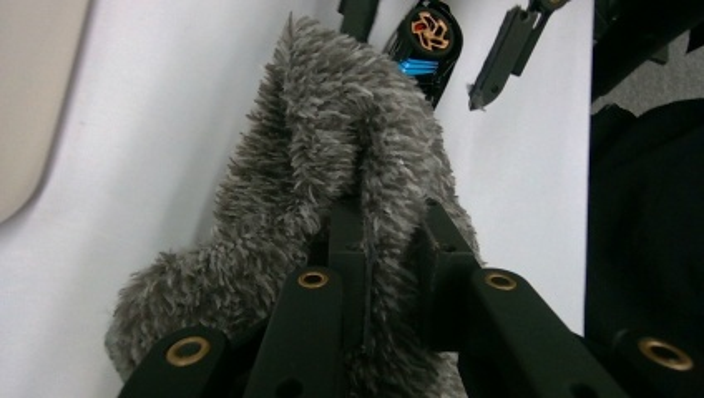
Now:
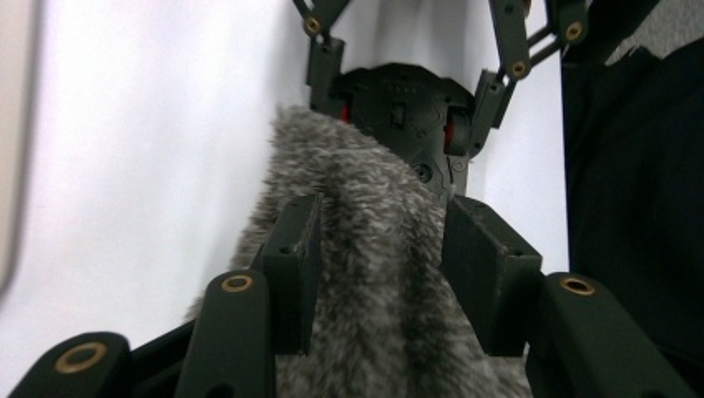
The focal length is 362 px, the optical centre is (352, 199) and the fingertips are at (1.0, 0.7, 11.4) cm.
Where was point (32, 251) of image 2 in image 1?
[64, 166]
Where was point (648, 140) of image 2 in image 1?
[633, 176]
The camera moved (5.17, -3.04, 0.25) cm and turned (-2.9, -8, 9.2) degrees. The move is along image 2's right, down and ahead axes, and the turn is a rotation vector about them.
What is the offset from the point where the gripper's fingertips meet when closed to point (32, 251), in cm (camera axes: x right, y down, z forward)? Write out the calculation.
Match in image 1: (64, 166)
Lens distortion: small
With the camera's turn undone = (64, 166) rotated by (2.9, 8, -9.2) degrees = (135, 190)
Shift in x = 135 - 32 = 103 px
Pixels from centre = 135 - 352 = -217 px
Depth = (focal length * move right - pixels from centre * move ahead) / shift = (362 * 5.17 - (-217) * 0.25) / 103 = (1871.54 - (-54.25)) / 103 = 1925.79 / 103 = 18.7 cm
Right of the camera ≈ -16.7 cm
Down from the camera ≈ 2.7 cm
From the fingertips = (right, down, depth) - fingertips = (-16.7, 2.7, 18.7) - (1.0, 0.7, 11.4) = (-17.7, 2.0, 7.3) cm
Would the fingertips close on that exact spot? no
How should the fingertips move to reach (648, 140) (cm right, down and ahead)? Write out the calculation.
Match in image 1: (633, 176)
Lens distortion: small
With the camera's turn undone = (633, 176) rotated by (2.9, 8, -9.2) degrees = (717, 98)
Shift in x = 717 - 648 = 69 px
Pixels from centre = 717 - 352 = 365 px
Depth = (focal length * move right - pixels from centre * move ahead) / shift = (362 * 5.17 - 365 * 0.25) / 69 = (1871.54 - 91.25) / 69 = 1780.29 / 69 = 25.8 cm
Right of the camera ≈ 21.4 cm
Down from the camera ≈ -4.3 cm
From the fingertips = (right, down, depth) - fingertips = (21.4, -4.3, 25.8) - (1.0, 0.7, 11.4) = (20.4, -5.0, 14.4) cm
Would the fingertips close on that exact spot? no
